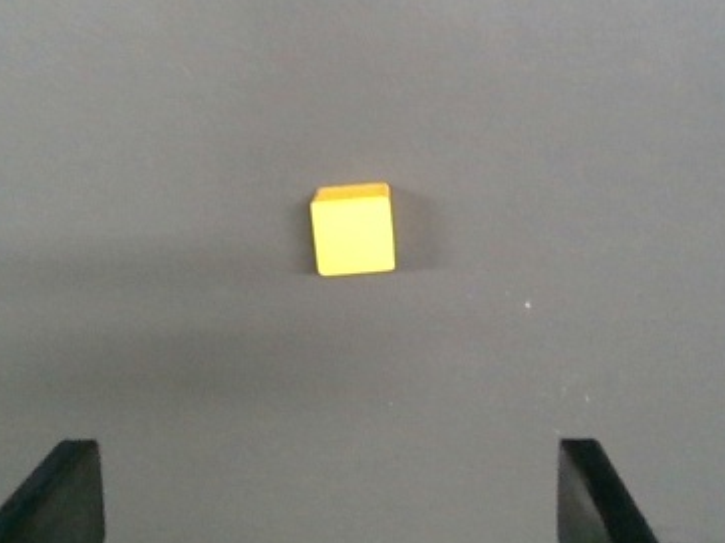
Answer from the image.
Question: Find the distance between the block at (353, 234) and the surface at (609, 318). No need to be exact.
Answer: 21 cm

Question: Of the surface at (19, 503) and the block at (353, 234), is the latter farther from the camera? Reply YES or NO.
Answer: YES

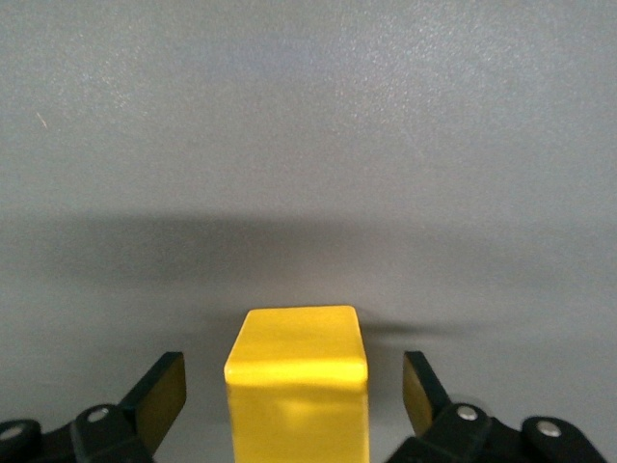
Question: Find the distance between the surface at (114, 134) and the surface at (580, 257). No need to be exact.
Answer: 21 cm

Question: Of the surface at (379, 161) and the block at (297, 367), is the latter farther from the camera? Reply YES or NO.
Answer: NO

